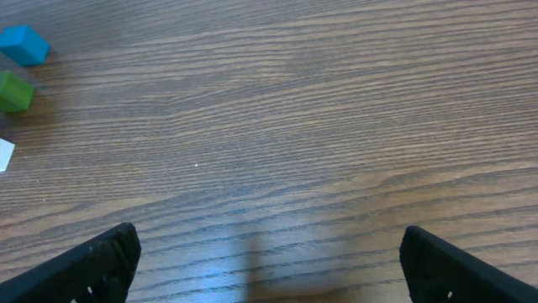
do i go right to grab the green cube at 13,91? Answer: no
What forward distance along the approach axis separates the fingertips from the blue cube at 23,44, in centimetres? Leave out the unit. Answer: 21.6
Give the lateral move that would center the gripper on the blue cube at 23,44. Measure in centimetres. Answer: 24.8 left
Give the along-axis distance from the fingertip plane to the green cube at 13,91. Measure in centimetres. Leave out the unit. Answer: 17.0
